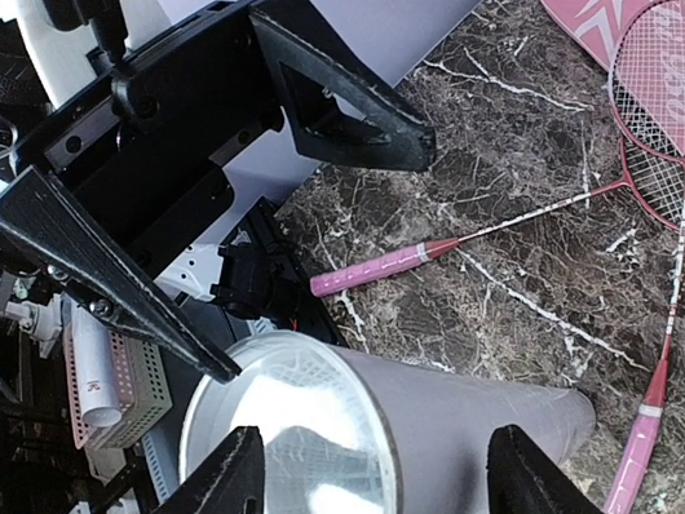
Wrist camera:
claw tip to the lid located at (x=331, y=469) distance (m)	0.012
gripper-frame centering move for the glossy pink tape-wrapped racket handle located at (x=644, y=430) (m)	right by 0.239 and down by 0.215
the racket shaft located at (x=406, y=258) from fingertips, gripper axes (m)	right by 0.035, down by 0.178 and forward by 0.397
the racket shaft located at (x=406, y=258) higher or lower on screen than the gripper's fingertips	higher
